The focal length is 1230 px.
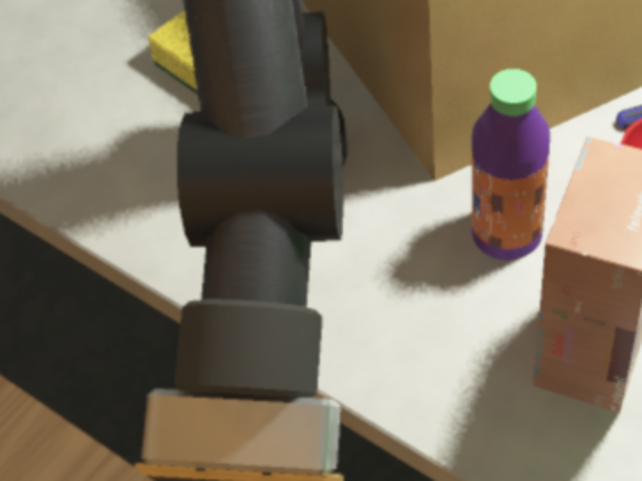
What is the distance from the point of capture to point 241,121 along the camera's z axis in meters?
0.634

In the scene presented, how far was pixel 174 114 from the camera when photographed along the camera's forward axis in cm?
103.6

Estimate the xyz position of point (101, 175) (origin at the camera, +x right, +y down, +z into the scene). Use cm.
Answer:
(-17.6, -5.2, 100.3)

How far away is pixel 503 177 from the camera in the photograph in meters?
0.838

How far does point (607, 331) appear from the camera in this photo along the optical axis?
76.1cm

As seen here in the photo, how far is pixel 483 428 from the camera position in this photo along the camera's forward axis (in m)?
0.836

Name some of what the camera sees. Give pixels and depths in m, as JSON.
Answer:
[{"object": "box", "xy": [603, 271], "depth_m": 0.713}, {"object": "bottle", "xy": [510, 168], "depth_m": 0.829}]

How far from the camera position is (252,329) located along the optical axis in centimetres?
61.7

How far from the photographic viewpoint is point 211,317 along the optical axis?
24.50 inches

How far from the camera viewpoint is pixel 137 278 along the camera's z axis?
3.081 feet

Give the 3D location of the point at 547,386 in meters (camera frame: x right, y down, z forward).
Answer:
(0.156, 0.101, 0.843)
